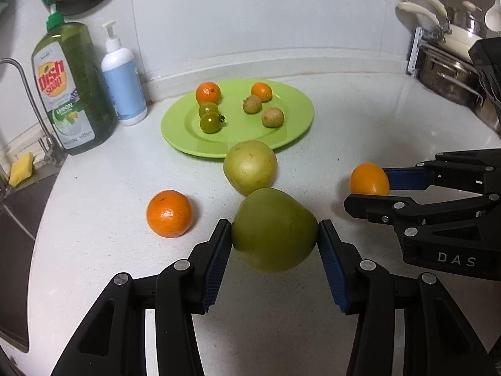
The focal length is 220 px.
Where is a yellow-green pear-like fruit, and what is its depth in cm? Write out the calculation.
Location: (250, 167)
Endpoints: (225, 176), (276, 156)
Size in the image = sqrt((276 - 225)^2 + (176 - 156)^2) = 55 px
Physical size: about 4.8 cm
Depth = focal length * physical size / size in the image = 220 * 4.8 / 55 = 19.2 cm
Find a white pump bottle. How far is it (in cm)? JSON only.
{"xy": [122, 81], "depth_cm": 25.9}
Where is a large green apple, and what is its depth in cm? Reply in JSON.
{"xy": [273, 229], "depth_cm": 9.9}
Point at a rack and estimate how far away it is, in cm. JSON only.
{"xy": [415, 51], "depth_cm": 47.9}
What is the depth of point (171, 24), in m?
0.301
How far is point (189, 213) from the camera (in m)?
0.167
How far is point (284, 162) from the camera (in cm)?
24.4
